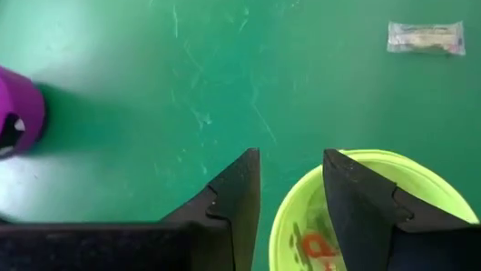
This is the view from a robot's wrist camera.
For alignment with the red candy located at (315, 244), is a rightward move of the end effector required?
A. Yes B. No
A

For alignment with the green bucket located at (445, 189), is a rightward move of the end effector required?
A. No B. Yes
B

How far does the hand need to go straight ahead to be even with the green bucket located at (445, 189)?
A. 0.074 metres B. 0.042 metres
A

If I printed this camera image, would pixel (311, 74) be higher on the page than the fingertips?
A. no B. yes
B

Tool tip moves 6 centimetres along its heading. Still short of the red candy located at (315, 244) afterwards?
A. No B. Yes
B

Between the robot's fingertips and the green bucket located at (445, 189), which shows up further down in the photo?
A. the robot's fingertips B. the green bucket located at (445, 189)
B

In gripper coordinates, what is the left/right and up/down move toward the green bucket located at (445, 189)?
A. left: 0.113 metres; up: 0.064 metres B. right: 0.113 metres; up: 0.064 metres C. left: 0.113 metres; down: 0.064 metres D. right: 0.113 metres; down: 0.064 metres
D

